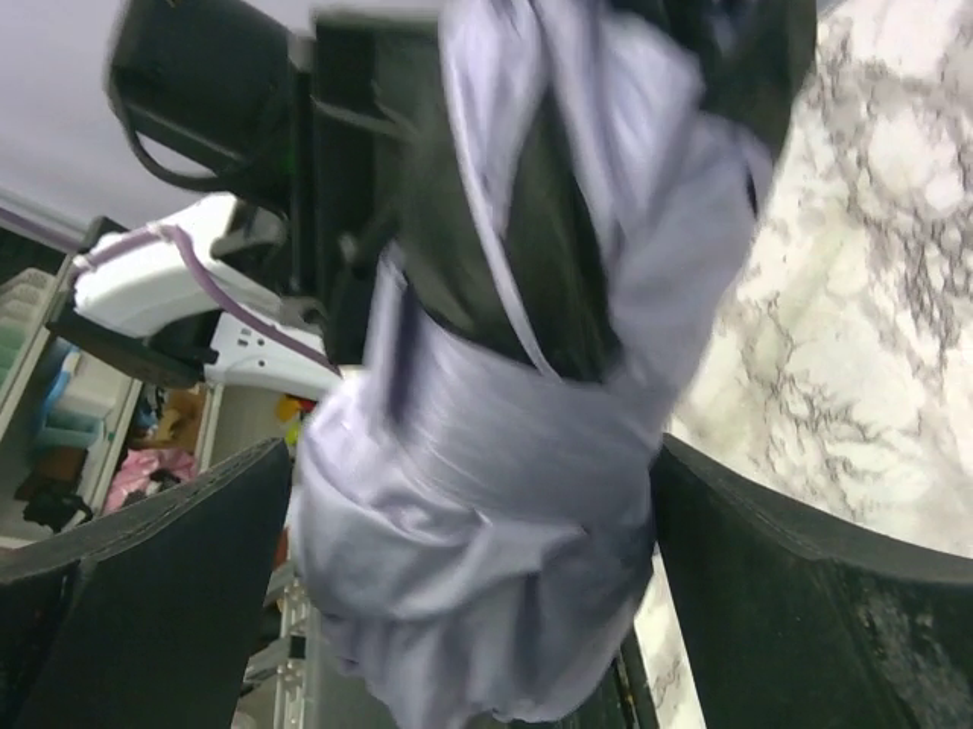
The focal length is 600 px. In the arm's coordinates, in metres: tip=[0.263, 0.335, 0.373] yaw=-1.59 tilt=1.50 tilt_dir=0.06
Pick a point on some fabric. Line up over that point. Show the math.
Fabric: at (472, 520)
Where the gripper would land: (904, 629)
Error right in the picture ~ 0.031 m (as if seen from straight overhead; perspective puts the point's pixel left of the landing spot)
Error up in the picture ~ -0.033 m (as if seen from straight overhead; perspective puts the point's pixel above the landing spot)
Picture right, in the arm's axes = (cos(yaw), sin(yaw)) = (cos(-1.59), sin(-1.59)) = (-0.019, -1.000)
Picture up, in the arm's axes = (-sin(yaw), cos(yaw)) = (1.000, -0.019)
Move = error right * picture right + error up * picture up = 0.031 * (-0.019, -1.000) + (-0.033) * (1.000, -0.019) = (-0.034, -0.030) m
New position = tip + move = (0.263, 0.335) + (-0.034, -0.030) = (0.229, 0.305) m
Distance to move = sqrt((-0.034)**2 + (-0.030)**2) = 0.045 m
Lined up already (within 0.02 m)? 0.045 >= 0.02, so no
